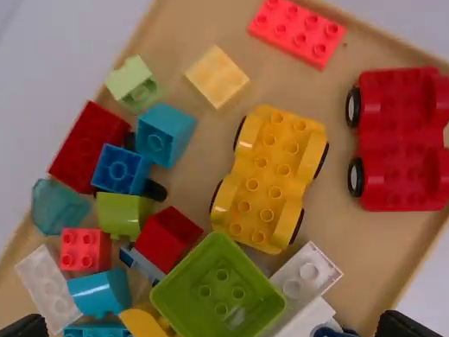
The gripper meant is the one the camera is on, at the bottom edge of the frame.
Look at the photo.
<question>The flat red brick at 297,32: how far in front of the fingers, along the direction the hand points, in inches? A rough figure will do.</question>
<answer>around 8 inches</answer>
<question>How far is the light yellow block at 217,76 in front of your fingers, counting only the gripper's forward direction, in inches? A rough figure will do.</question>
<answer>around 7 inches</answer>
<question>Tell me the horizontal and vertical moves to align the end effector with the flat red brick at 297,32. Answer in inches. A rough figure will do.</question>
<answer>2 inches right, then 3 inches up</answer>
